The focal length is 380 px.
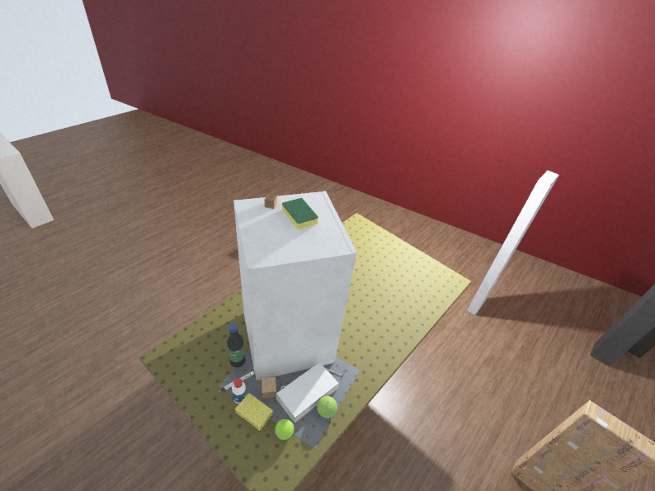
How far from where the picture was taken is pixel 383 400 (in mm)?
2405

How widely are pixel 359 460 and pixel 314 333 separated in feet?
3.963

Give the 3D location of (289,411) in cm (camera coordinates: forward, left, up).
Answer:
(134.7, 13.7, -59.0)

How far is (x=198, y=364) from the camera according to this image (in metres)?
1.486

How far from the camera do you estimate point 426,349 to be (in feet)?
8.901

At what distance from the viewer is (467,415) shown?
2384 millimetres

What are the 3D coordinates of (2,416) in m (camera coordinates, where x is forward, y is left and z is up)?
(2.133, 1.826, -0.962)

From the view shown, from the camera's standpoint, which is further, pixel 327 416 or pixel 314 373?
pixel 314 373

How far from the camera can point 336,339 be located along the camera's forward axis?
142.6 centimetres

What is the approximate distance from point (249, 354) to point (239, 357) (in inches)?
3.53

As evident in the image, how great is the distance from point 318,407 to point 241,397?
0.279 meters

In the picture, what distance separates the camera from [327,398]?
1.363 meters

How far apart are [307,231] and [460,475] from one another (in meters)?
1.825

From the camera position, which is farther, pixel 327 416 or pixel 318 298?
pixel 327 416

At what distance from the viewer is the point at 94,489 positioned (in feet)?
6.302

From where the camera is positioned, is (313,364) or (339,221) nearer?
(339,221)

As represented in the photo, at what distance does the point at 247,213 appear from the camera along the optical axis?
1217mm
